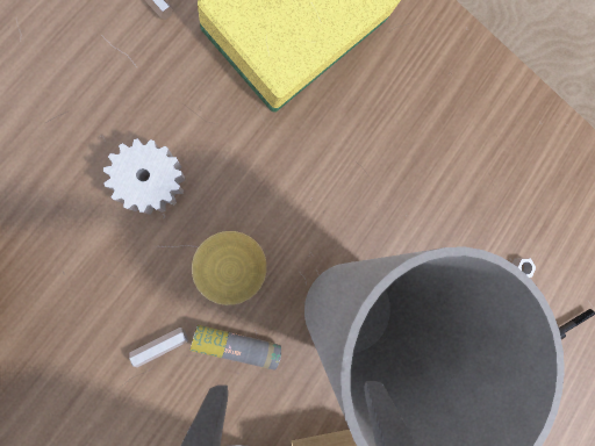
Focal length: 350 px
**how far away is the cup at (441, 346) from the camera in this shot
Reply in plain English.**
The distance from the camera to the cup at (441, 346) comes out to 17.9 centimeters.

**Give me the direct distance from the gear at (136, 170) to the bolt at (575, 322). Reply in plain English.**
The gear at (136, 170) and the bolt at (575, 322) sit about 30.5 centimeters from each other.

**What's the distance from my viewpoint to the nut at (528, 265)? Reply in plain English.**
By my estimate, the nut at (528, 265) is 24.8 centimeters from the camera.

